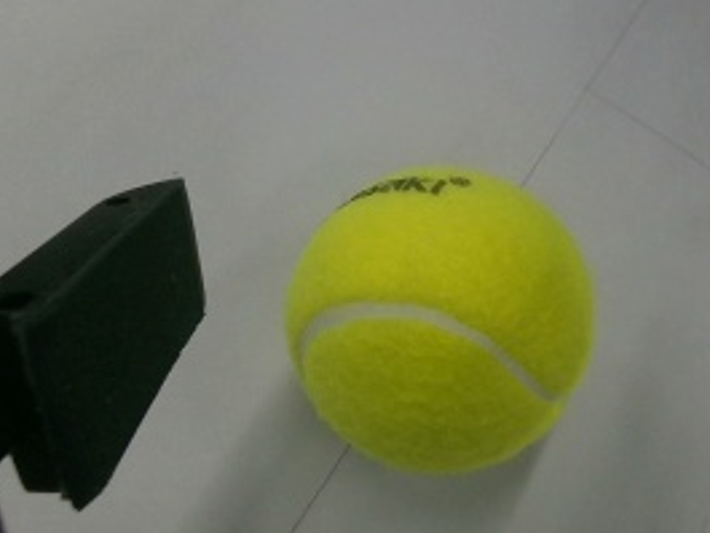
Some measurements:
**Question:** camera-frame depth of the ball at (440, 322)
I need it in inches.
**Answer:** 3.9 inches

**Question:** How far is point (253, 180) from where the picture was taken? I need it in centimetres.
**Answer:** 17.6 centimetres

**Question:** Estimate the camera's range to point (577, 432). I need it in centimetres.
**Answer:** 15.6 centimetres

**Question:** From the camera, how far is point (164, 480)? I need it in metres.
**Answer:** 0.149 metres

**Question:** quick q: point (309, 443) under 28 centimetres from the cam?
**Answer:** yes

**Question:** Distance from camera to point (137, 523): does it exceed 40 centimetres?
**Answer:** no

